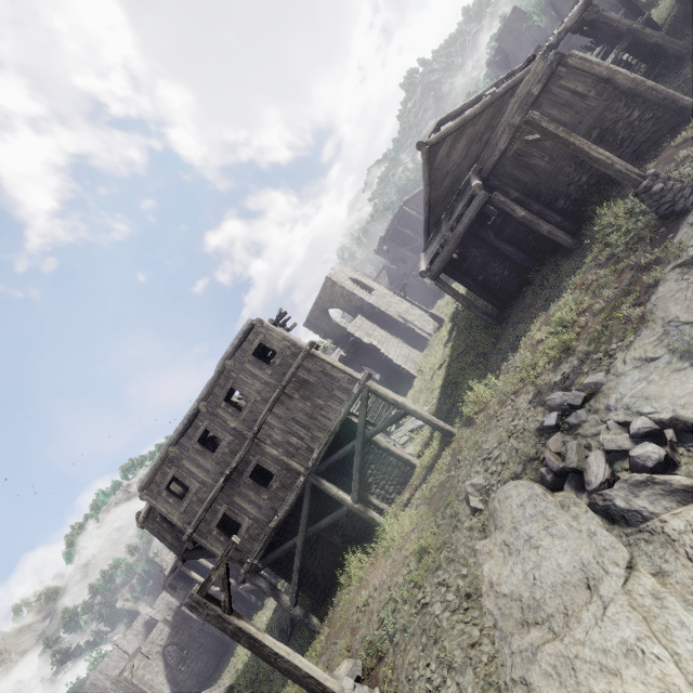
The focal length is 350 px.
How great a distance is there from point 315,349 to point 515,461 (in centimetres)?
969

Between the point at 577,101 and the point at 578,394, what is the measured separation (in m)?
12.2

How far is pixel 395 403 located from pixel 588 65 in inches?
578

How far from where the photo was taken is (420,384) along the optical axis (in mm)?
26422

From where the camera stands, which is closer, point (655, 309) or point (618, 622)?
point (618, 622)

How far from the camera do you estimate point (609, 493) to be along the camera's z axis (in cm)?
644

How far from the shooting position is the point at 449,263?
1881 cm

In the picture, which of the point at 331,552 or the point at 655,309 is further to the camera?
the point at 331,552

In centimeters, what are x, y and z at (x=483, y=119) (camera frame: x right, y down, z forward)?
(592, -981, 1498)

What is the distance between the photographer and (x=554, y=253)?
16188mm

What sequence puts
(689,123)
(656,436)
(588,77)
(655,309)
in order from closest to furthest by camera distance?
(656,436), (655,309), (689,123), (588,77)

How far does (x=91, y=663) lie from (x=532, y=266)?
85.3 m

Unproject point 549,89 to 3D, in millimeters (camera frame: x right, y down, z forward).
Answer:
(7993, -10124, 13641)

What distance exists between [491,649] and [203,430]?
496 inches

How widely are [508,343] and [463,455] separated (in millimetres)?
5349

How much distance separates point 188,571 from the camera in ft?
110

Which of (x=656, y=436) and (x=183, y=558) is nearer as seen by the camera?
(x=656, y=436)

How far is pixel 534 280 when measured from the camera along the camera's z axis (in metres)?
15.3

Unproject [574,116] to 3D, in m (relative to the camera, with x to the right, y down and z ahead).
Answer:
(9.03, -9.12, 13.73)

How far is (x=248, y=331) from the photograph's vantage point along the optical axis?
51.2 ft

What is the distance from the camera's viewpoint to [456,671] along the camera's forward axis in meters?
6.30

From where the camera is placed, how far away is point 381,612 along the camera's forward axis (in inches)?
387

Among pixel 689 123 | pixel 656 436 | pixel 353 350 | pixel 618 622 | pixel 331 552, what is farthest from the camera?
pixel 353 350
